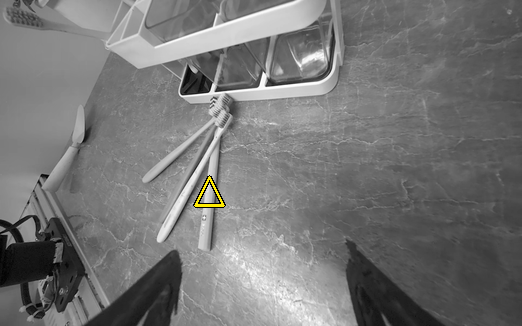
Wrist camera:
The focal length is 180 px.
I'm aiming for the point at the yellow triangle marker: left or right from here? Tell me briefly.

left

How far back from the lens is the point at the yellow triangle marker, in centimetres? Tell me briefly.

Estimated at 21.9 cm.

